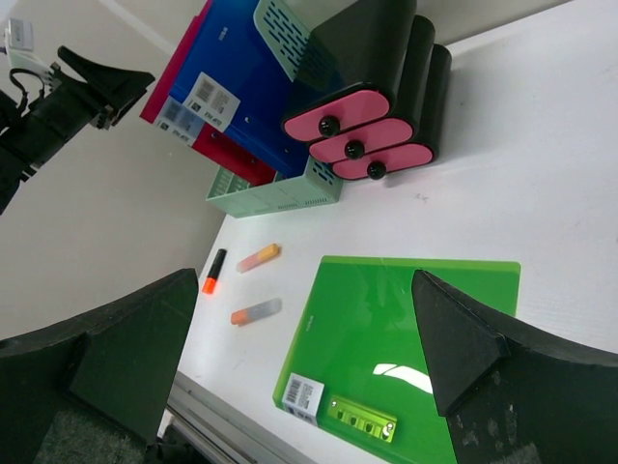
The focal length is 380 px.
Between point (x=358, y=35) and point (x=146, y=370), what's closest to the camera?
=> Going with point (x=146, y=370).
Point (x=221, y=418) is how far from the green folder at (x=406, y=338)?
=> approx 37 cm
Between point (x=335, y=284) and the green folder at (x=406, y=338), what's closest to the camera?
=> The green folder at (x=406, y=338) is nearer.
Camera distance of point (x=144, y=269)?
=> The depth is 87 cm.
